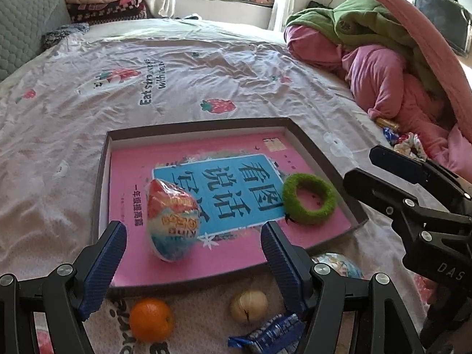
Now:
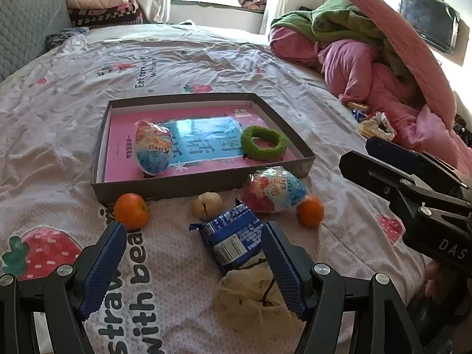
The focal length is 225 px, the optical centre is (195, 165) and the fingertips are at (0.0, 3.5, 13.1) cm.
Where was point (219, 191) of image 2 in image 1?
[259, 276]
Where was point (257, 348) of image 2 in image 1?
out of view
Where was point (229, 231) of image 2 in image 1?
[277, 348]
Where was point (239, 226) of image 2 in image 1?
[288, 341]
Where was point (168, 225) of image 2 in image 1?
[199, 332]
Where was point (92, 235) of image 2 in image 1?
[105, 347]
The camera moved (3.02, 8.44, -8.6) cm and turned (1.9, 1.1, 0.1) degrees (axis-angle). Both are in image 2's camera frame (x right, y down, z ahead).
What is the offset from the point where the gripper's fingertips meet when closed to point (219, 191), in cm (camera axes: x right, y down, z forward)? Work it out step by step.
In image 1: (259, 276)
Lens distortion: too large to triangulate
Estimated depth: about 28.1 cm
Right of the camera = (x - centre x) * depth / focal length = (219 - 195) * 28.1 / 225 = 3.0 cm
Down from the camera = (y - centre y) * depth / focal length = (191 - 165) * 28.1 / 225 = 3.2 cm
From the fingertips = (right, down, depth) - fingertips = (3.0, 3.2, 28.1) - (0.0, 3.5, 13.1) = (3.0, -0.3, 15.0) cm
Is that point where the fingertips would close? no
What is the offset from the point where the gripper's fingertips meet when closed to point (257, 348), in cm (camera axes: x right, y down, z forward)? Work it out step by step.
In image 1: out of view, so can't triangulate
Estimated depth: about 13.7 cm
Right of the camera: about 5.2 cm
Down from the camera: about 15.5 cm
From the fingertips = (right, down, depth) - fingertips = (5.2, 15.5, 13.7) - (0.0, 3.5, 13.1) = (5.2, 12.0, 0.6) cm
Is that point where the fingertips would close? no
